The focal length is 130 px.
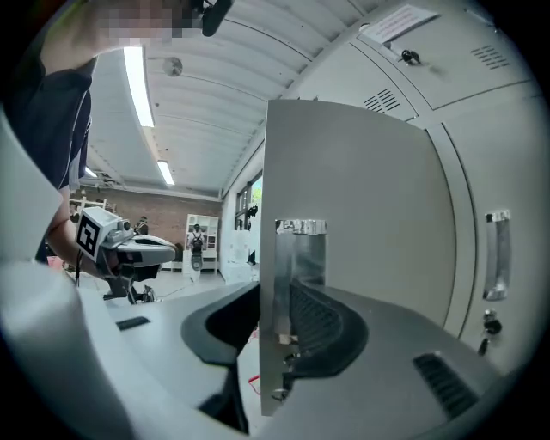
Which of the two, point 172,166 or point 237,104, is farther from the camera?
point 172,166

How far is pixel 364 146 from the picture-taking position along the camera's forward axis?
121 millimetres

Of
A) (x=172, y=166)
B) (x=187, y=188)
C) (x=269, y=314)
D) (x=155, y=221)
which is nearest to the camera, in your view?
(x=269, y=314)

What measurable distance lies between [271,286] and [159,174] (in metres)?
4.254

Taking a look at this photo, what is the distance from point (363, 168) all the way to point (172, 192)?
478.8 cm

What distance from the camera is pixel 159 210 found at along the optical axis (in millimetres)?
3289

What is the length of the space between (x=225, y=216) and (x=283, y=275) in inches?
161.86

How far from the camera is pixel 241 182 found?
3188 millimetres

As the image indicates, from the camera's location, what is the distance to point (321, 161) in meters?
0.120

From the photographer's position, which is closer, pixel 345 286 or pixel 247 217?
pixel 345 286

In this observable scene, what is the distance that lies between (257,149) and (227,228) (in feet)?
8.169

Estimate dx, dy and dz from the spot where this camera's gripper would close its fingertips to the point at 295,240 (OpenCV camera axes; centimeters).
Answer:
(2.4, -3.4, 0.3)

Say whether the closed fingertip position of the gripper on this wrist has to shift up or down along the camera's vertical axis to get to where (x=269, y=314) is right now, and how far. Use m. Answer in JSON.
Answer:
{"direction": "down", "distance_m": 0.034}

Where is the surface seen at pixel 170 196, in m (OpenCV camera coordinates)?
(-3.367, -0.694, 3.502)

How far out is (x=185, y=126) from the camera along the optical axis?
5.255 ft

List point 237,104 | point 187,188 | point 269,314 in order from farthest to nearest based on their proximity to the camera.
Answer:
point 187,188 → point 237,104 → point 269,314

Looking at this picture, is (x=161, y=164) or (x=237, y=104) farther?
(x=161, y=164)

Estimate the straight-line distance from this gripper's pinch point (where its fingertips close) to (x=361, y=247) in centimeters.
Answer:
9.4

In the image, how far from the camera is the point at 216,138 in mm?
1988

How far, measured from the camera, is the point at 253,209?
9.089 feet

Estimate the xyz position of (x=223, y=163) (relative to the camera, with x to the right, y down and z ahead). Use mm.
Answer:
(-1210, -1265, 2781)

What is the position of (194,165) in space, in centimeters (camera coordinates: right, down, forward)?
(-193.6, -126.7, 271.7)

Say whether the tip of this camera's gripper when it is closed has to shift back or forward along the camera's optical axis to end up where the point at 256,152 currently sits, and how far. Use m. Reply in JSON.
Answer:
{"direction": "forward", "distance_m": 1.980}

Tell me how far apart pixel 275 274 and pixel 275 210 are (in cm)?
5.5

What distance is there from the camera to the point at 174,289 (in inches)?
87.73

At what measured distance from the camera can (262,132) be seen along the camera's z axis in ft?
5.538

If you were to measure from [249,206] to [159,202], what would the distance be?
3.104 m
